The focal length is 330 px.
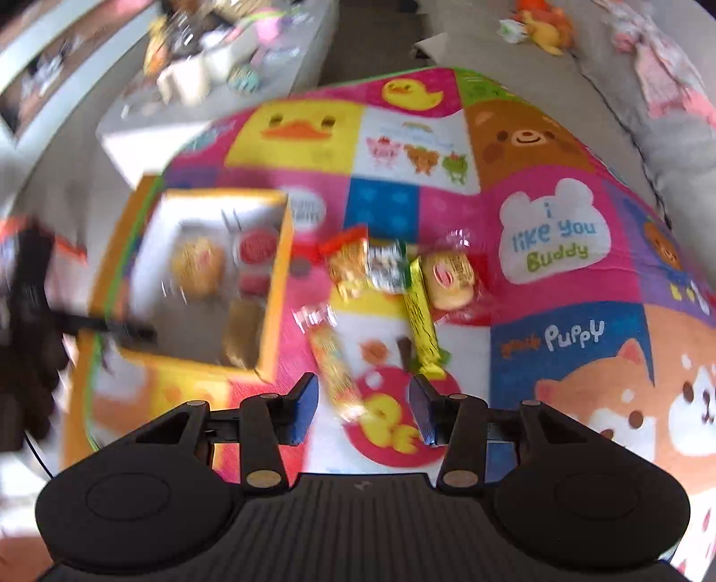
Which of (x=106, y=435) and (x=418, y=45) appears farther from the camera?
(x=418, y=45)

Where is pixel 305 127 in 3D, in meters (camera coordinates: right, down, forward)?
(-0.091, -0.273, 0.467)

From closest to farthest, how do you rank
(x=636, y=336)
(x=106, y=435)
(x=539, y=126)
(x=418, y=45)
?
(x=636, y=336)
(x=106, y=435)
(x=539, y=126)
(x=418, y=45)

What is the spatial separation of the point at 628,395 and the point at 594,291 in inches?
4.24

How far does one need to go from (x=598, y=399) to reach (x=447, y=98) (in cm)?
55.8

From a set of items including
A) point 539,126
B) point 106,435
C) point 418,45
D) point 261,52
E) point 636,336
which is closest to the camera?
point 636,336

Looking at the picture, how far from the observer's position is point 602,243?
28.7 cm

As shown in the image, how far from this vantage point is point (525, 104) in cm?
45.0

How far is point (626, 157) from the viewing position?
25.74 inches

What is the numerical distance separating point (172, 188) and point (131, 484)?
1.581 ft

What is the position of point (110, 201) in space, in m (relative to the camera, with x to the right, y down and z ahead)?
(-0.996, -0.397, 0.991)

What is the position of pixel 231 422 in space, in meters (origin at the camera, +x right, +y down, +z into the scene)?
(-0.037, 0.034, 0.085)

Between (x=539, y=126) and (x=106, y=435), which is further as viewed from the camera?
(x=539, y=126)

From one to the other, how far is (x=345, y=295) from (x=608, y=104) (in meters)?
1.134

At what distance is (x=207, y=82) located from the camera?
2.056 ft

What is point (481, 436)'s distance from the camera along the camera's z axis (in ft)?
0.237

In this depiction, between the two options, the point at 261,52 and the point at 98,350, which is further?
the point at 261,52

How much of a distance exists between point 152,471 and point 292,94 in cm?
85.0

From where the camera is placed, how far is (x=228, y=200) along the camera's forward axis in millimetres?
346

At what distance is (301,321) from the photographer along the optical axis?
0.366m

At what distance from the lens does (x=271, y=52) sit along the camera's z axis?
28.76 inches

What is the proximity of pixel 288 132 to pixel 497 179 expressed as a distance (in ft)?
1.038

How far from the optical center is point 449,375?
0.354 m
